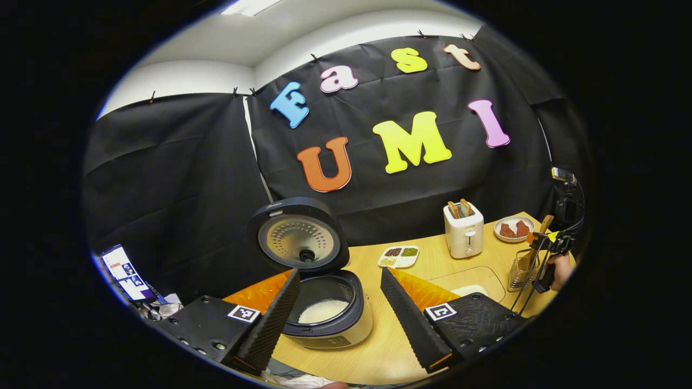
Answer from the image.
In terms of depth, which comes first from the camera: the point at (200, 175) or the point at (381, 317)?

The point at (381, 317)

farther from camera: the point at (477, 182) or the point at (366, 245)?

The point at (366, 245)

Depth reading at the point at (332, 183)?

90.1 cm

What's the camera depth reading for the point at (215, 228)?

73.0 cm

what is distance between the point at (366, 245) and the point at (200, 175)

100.6 cm

What distance is the point at (416, 286) from the camera at?

10.0 cm

